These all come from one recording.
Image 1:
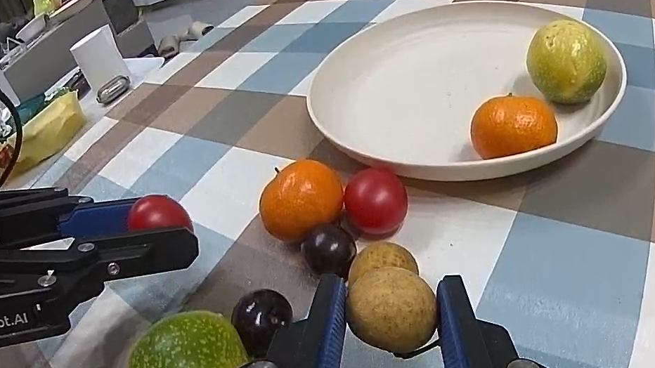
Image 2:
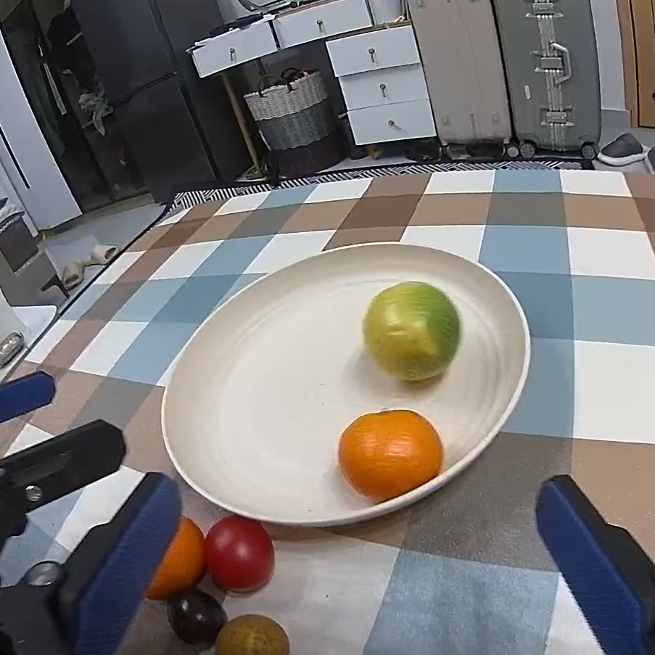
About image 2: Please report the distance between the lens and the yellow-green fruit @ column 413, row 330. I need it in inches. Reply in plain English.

The yellow-green fruit @ column 413, row 330 sits about 7.9 inches away.

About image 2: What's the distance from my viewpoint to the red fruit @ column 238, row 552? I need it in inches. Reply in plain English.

6.1 inches.

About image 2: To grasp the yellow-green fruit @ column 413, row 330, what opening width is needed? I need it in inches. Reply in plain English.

Looks like 1.8 inches.

